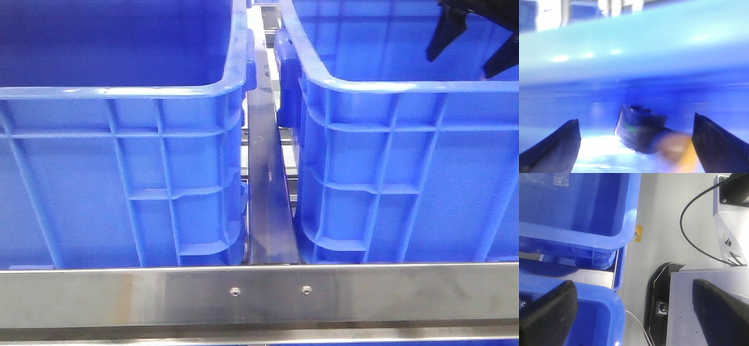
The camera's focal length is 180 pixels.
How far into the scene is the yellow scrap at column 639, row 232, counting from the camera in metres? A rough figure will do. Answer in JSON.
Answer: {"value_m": 1.20}
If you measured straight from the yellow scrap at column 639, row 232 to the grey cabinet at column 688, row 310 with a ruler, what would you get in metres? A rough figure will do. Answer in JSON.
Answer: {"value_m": 0.62}
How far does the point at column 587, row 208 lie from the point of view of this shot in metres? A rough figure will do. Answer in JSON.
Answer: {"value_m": 0.37}
